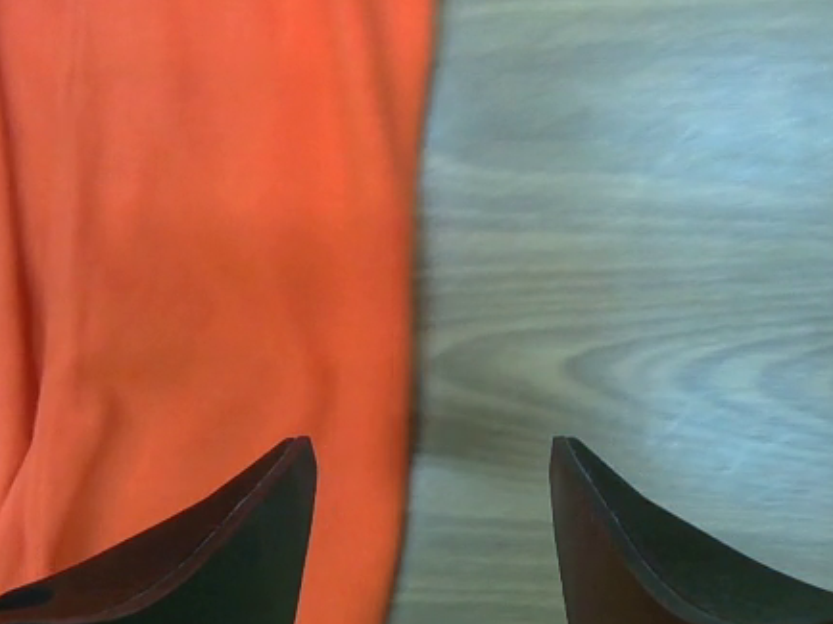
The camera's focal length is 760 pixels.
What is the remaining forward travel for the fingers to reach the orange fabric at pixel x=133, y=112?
I'd say 3.6 inches.
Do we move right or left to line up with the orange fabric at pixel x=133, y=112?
Should be left.
